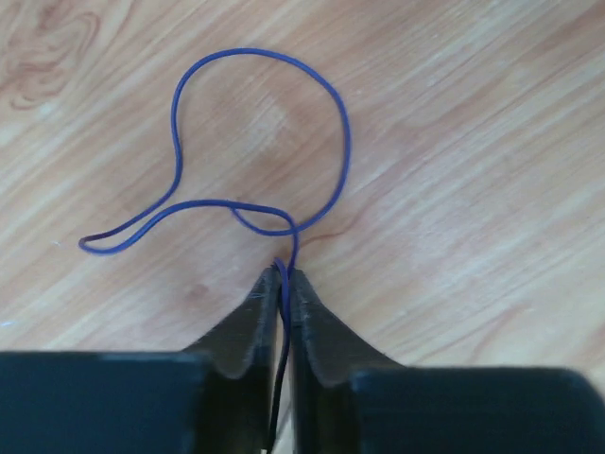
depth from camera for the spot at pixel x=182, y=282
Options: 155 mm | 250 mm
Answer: 155 mm
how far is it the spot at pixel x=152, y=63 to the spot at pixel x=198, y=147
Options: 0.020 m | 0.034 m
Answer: 0.034 m
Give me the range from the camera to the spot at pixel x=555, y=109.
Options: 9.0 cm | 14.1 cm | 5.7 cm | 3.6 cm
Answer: 14.1 cm
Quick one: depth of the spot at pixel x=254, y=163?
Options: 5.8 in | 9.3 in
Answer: 5.8 in
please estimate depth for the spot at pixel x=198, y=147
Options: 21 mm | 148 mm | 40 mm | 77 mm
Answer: 148 mm
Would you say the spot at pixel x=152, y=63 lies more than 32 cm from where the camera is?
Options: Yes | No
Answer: No
